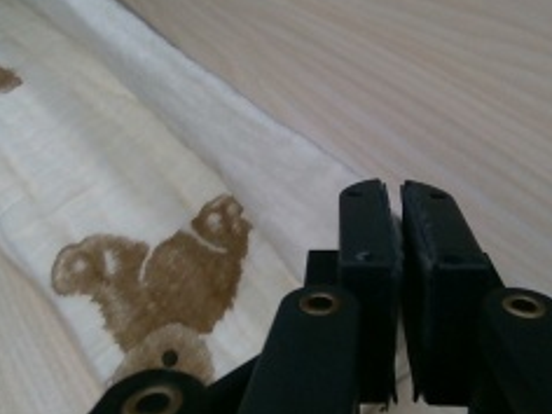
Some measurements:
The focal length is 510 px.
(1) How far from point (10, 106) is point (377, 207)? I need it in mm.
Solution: 204 millimeters
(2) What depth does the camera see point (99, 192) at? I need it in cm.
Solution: 20.3 centimeters
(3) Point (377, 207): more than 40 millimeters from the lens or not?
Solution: Yep
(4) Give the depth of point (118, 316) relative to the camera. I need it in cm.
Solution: 17.2 centimeters
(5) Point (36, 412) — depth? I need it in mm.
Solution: 161 millimeters
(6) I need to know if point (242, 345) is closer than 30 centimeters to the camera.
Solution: Yep
